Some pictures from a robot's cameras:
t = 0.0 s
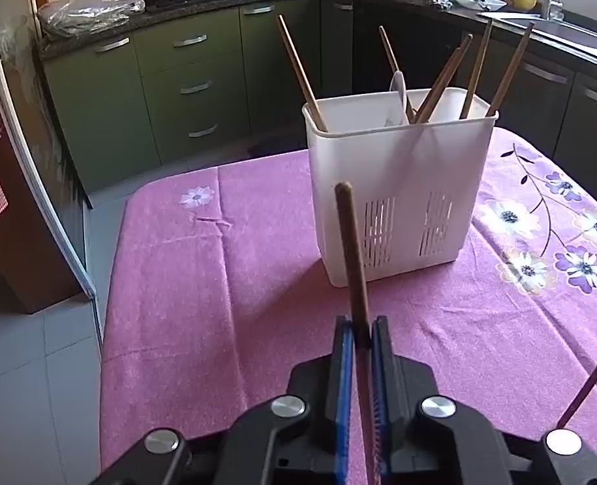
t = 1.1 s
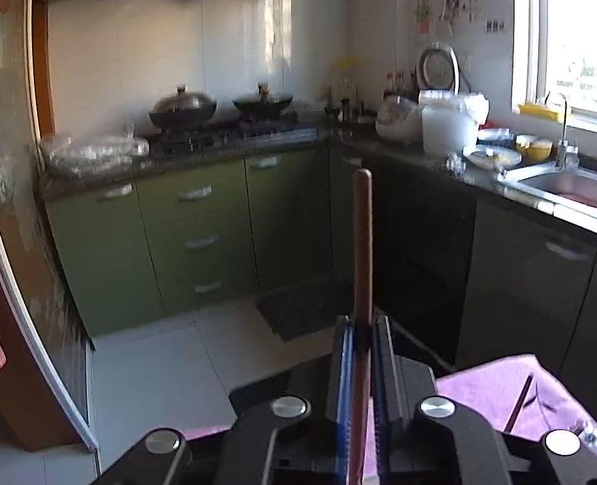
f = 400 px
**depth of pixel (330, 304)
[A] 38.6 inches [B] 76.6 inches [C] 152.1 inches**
[B]

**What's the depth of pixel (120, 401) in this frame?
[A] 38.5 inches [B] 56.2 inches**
[B]

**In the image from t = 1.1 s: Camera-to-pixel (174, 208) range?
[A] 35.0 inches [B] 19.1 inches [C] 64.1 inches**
[C]

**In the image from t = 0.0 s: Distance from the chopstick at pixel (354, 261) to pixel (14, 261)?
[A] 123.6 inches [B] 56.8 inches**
[B]

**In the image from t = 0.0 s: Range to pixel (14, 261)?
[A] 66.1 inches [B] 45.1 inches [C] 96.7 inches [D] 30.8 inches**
[B]

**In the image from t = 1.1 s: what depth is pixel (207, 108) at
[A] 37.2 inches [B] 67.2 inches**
[B]

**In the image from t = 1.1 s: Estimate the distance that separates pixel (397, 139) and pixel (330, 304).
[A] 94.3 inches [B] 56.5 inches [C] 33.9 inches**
[C]

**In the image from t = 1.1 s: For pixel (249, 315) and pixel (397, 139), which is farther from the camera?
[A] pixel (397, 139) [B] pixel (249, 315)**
[B]

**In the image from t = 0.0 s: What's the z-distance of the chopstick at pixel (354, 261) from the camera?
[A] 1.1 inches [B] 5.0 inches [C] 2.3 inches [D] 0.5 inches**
[B]

